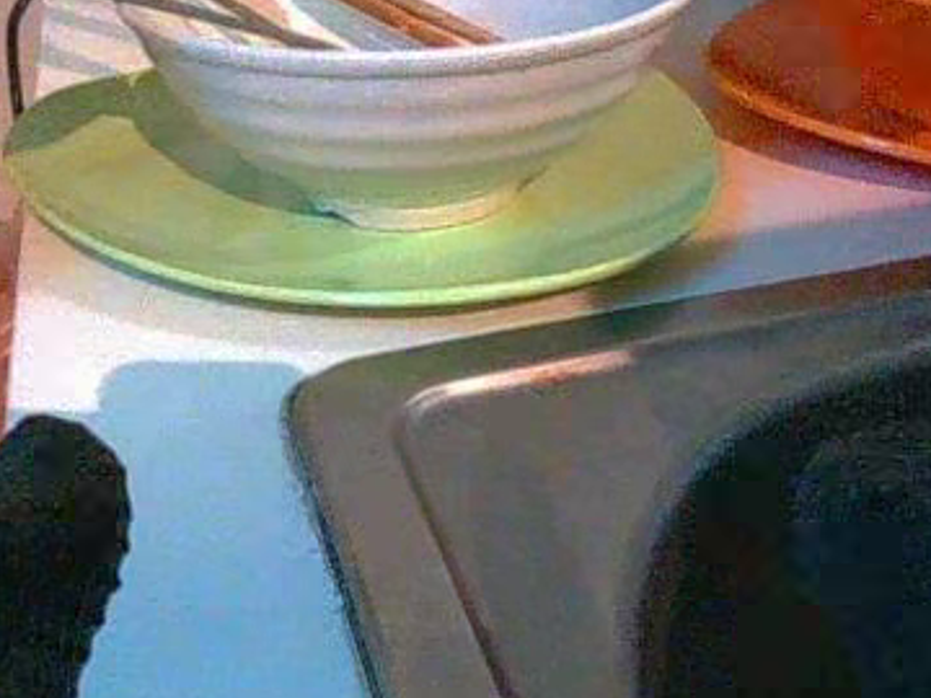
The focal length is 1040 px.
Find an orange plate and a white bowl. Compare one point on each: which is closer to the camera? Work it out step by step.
Orange plate: at (782, 68), depth ~ 37.1 cm
White bowl: at (396, 138), depth ~ 24.4 cm
Comparison: 24.4 < 37.1
Closer: white bowl
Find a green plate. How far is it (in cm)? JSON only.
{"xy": [109, 158], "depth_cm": 33.6}
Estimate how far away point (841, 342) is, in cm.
25.2
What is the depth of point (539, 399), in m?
0.23
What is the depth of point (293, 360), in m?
0.26
